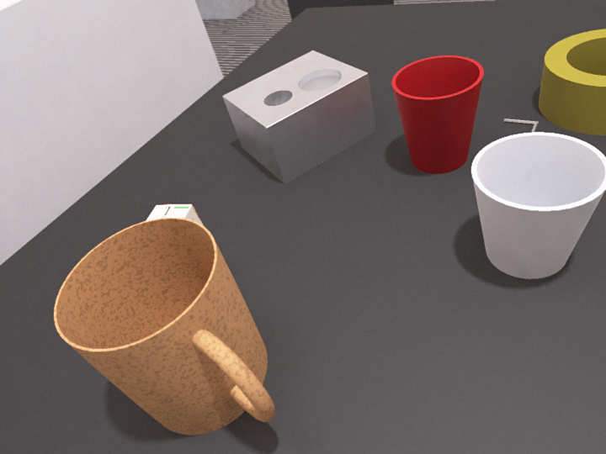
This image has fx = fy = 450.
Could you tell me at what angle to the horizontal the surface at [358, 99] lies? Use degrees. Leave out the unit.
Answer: 90
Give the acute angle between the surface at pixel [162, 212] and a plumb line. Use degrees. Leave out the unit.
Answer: 90
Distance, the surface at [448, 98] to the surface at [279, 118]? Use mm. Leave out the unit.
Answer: 154
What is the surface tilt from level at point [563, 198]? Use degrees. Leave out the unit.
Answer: 81
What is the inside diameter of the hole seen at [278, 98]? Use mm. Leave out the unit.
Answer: 30
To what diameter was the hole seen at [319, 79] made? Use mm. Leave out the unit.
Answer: 46
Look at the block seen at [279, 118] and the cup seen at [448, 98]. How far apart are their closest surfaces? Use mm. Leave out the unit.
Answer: 50
